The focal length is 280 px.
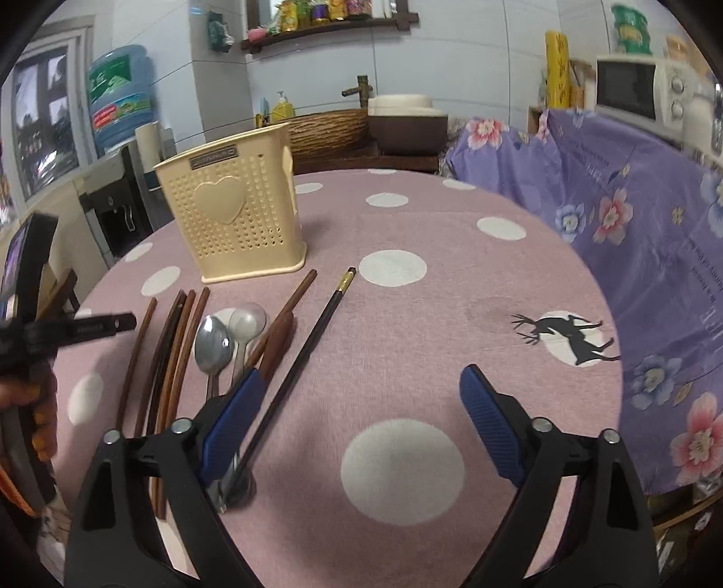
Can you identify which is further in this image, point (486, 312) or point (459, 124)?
point (459, 124)

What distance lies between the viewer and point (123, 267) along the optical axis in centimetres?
38.2

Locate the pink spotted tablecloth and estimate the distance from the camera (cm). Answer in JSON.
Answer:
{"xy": [452, 317], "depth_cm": 23.0}

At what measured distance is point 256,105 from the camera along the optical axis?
1.042 metres

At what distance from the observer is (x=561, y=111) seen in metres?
0.650

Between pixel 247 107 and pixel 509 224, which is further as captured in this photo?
pixel 247 107

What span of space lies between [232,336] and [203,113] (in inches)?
39.04

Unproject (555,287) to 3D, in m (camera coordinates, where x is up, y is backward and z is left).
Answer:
(0.005, -0.244, -0.207)

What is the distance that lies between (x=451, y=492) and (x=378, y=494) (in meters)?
0.041

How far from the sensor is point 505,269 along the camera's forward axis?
0.905 ft

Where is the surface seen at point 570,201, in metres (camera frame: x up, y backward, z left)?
(0.296, -0.685, -0.685)

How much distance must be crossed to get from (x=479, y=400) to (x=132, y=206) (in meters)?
1.082

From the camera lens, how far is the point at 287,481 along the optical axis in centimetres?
13.4

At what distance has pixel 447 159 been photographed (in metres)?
0.721

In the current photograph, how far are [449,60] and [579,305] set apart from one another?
118.8cm

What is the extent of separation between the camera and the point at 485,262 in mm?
289

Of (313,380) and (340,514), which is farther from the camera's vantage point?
(313,380)

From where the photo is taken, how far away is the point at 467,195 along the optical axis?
45.5 cm
